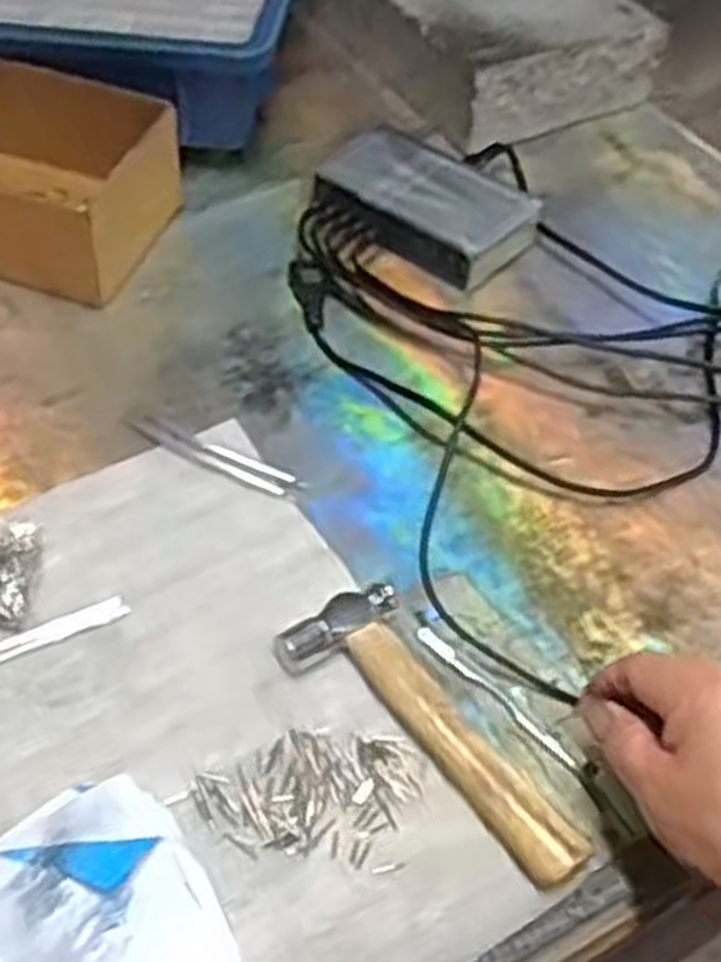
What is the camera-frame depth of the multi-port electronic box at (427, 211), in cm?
68.7
